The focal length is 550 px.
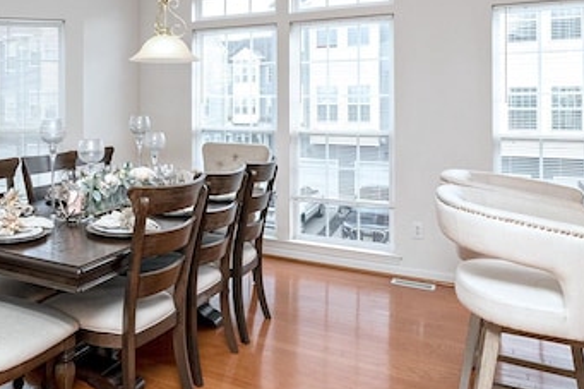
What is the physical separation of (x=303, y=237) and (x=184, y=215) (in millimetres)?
2362

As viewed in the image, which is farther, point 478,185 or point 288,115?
point 288,115

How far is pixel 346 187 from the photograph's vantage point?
4854 mm

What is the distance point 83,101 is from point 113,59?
589mm

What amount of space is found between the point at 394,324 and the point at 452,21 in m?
2.38

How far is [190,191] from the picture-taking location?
2.18 meters

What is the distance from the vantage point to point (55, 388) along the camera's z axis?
2487mm

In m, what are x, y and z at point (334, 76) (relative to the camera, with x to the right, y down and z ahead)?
(0.36, -1.03, 4.81)

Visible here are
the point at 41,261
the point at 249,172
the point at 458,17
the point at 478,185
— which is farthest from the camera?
the point at 458,17

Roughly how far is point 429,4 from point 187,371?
335 cm

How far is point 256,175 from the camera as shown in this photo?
310 centimetres

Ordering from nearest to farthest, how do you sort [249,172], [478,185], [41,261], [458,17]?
[41,261] < [478,185] < [249,172] < [458,17]

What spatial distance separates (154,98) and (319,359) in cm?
348

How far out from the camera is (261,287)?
3.62 m

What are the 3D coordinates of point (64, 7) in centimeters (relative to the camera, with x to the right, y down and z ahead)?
(-204, -166, 479)

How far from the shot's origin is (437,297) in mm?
4078

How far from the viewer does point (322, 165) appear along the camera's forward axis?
4930 millimetres

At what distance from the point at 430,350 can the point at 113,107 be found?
12.2 feet

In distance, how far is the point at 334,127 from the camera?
4.84 meters

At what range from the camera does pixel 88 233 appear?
7.83 feet

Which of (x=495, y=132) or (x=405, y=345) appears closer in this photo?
(x=405, y=345)

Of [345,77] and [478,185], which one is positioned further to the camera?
[345,77]

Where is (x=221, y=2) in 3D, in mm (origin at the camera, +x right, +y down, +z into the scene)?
(-679, -1828, 5203)
